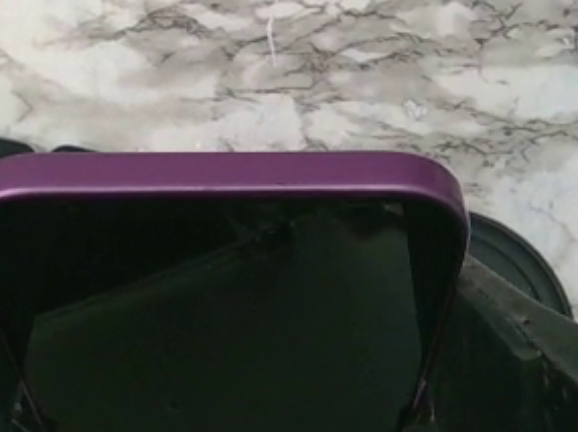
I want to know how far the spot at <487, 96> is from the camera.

Approximately 36.1 cm.

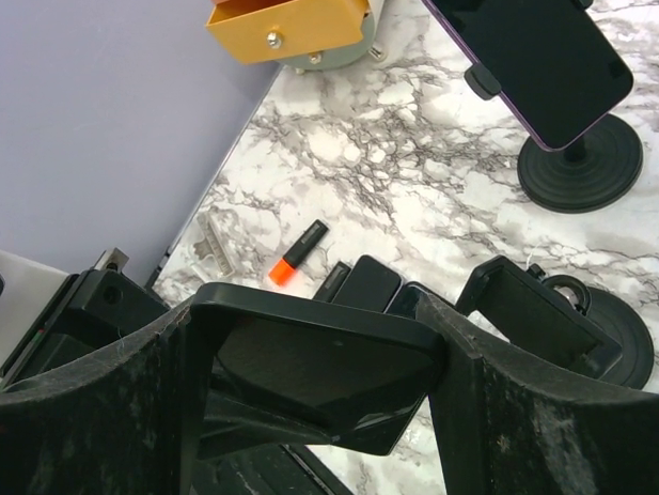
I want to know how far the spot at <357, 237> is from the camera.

Approximately 54.7 cm.

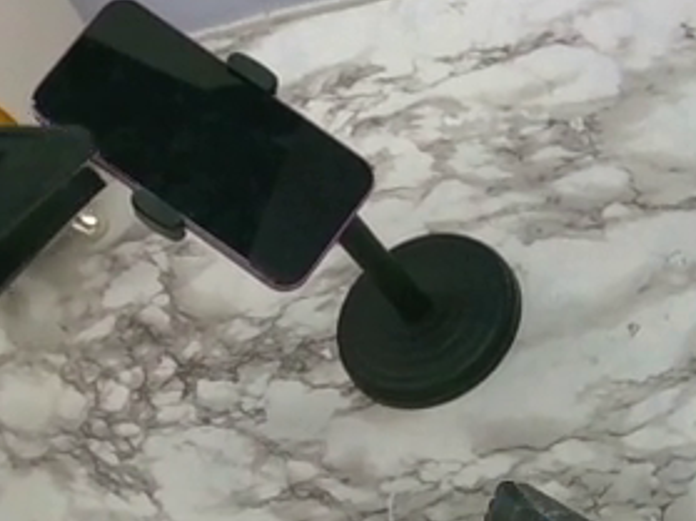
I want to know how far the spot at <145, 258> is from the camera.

Approximately 75.8 cm.

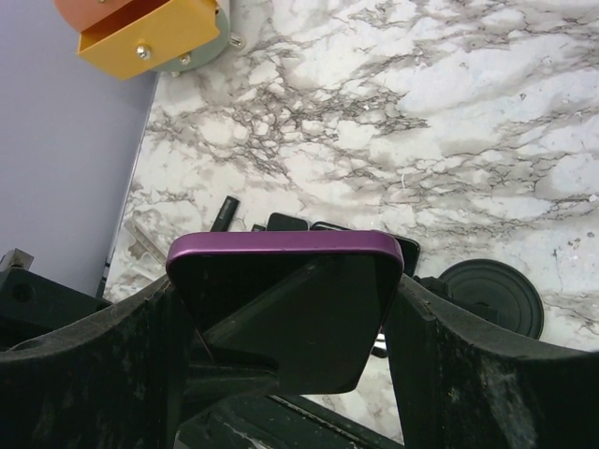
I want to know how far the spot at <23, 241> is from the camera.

Approximately 63.9 cm.

